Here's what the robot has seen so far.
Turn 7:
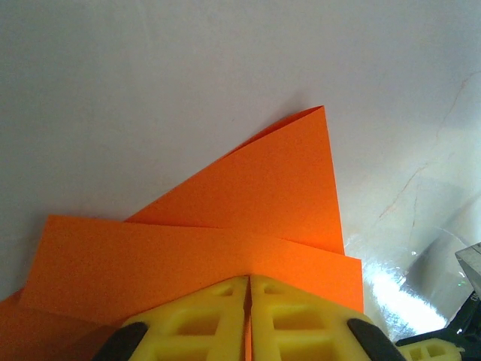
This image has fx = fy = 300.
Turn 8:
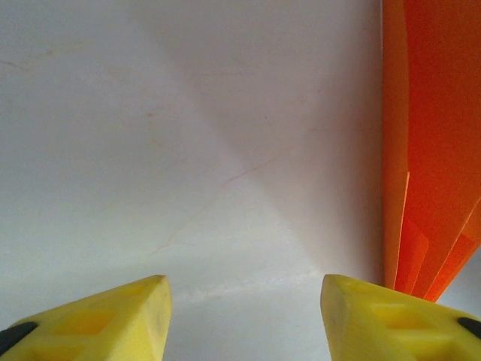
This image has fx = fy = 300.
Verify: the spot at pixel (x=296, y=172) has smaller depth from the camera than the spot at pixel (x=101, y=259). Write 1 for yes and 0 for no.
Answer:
0
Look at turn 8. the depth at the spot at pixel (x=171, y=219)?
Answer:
13.4 cm
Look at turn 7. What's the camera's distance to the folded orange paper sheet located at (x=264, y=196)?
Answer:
8.3 cm
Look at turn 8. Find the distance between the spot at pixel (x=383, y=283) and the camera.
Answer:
17.6 cm
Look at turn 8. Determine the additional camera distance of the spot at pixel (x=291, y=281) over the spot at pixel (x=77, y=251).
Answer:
3.3 cm
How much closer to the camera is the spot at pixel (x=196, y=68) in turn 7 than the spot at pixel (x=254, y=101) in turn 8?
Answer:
7.7 cm
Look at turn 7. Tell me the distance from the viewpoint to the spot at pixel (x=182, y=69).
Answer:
6.0 cm
